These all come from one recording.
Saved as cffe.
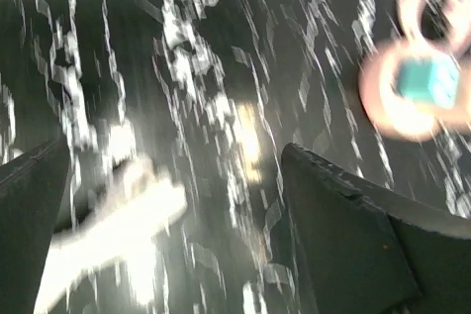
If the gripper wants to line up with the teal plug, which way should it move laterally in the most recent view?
right
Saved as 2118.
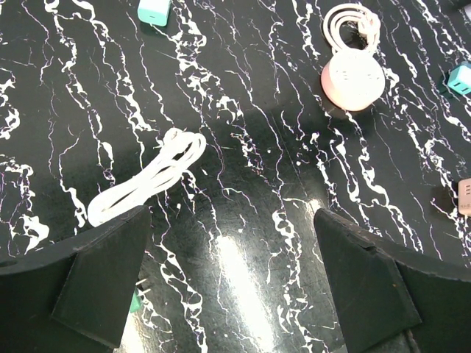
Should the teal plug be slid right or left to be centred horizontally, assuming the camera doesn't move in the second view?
right
